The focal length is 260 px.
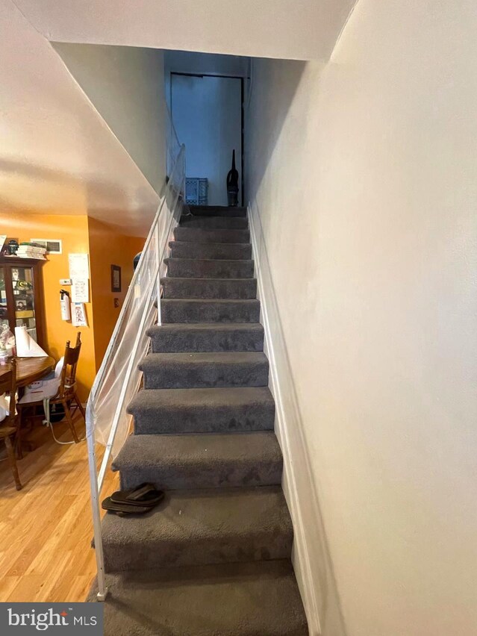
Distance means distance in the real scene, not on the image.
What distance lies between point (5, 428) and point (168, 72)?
5199 mm

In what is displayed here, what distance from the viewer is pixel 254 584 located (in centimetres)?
116

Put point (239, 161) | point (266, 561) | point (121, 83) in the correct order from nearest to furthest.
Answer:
point (266, 561), point (121, 83), point (239, 161)

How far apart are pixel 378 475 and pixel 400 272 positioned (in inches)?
18.9

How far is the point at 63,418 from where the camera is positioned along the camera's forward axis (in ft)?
10.3

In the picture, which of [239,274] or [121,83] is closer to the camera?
[121,83]

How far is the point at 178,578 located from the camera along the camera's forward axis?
1.18m

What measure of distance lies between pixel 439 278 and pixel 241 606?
4.74 feet

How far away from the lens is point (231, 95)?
425 cm

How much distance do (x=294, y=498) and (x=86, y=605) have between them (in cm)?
94

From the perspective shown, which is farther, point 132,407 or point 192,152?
point 192,152

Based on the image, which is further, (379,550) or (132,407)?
(132,407)

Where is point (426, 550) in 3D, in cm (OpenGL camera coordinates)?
(35, -44, -49)

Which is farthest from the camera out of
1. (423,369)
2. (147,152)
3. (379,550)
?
(147,152)

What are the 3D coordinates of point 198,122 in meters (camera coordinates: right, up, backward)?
(-0.66, 3.24, -4.36)

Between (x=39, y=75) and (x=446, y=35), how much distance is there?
4.53 feet

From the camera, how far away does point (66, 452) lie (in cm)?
252

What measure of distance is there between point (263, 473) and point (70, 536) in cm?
132

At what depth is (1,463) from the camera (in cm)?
233

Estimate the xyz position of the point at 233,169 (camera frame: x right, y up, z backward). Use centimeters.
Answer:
(-8, 242, -427)

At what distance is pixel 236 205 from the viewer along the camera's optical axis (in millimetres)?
4295

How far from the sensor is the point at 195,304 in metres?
2.28

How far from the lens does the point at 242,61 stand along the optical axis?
4.05 m
